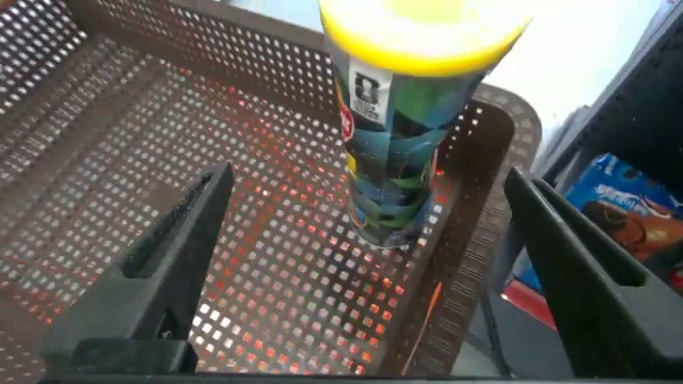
the spot at (196, 66) z-depth:
394 millimeters.
camera proximity the spot at (386, 175) vs the spot at (91, 177):
The spot at (386, 175).
the spot at (153, 194) camera distance:
339 millimeters.
the spot at (153, 194) to the spot at (91, 177) dist:
75 millimeters.
